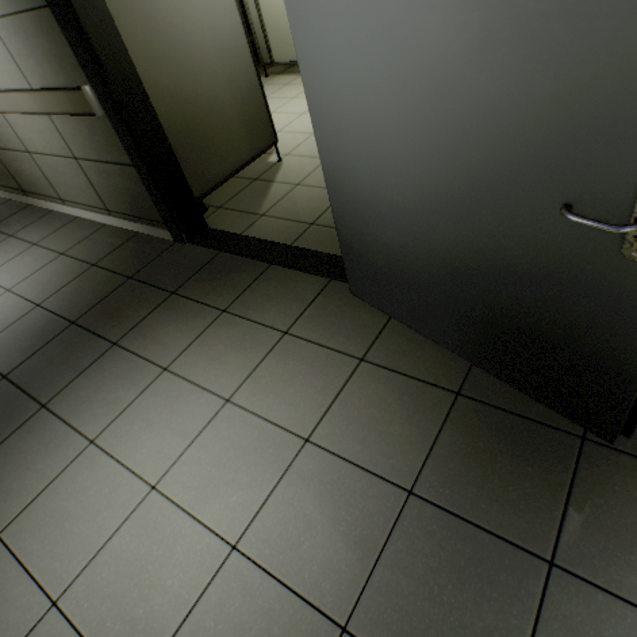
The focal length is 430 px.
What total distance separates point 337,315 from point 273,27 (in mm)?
5412

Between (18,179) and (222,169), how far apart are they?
2.53 m

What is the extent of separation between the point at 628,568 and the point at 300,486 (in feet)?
3.73

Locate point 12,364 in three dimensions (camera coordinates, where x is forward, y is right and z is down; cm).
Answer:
(282, -195, 29)

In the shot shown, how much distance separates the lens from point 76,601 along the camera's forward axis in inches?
66.5

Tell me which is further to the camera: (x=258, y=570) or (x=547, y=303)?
(x=258, y=570)

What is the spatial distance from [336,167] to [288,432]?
1.22 m

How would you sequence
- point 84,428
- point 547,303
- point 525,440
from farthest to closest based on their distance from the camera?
point 84,428, point 525,440, point 547,303

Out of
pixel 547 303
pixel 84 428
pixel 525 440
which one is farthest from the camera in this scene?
pixel 84 428

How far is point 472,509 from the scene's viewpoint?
5.23 feet

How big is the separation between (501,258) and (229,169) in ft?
9.29

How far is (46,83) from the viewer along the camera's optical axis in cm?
301

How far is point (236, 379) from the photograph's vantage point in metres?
2.30

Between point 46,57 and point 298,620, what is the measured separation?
3.47 m

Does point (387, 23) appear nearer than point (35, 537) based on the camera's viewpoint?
Yes

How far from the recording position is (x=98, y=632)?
1.59 metres

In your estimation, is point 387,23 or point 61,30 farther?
point 61,30

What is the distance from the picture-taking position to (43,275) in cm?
358

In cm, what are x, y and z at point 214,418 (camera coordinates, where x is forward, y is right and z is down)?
(215, -51, 49)

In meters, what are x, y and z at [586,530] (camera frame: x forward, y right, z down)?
(1.46, 0.90, 0.71)

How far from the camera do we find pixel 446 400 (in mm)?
1930

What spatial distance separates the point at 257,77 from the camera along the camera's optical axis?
12.1ft

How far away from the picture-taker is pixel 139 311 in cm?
292
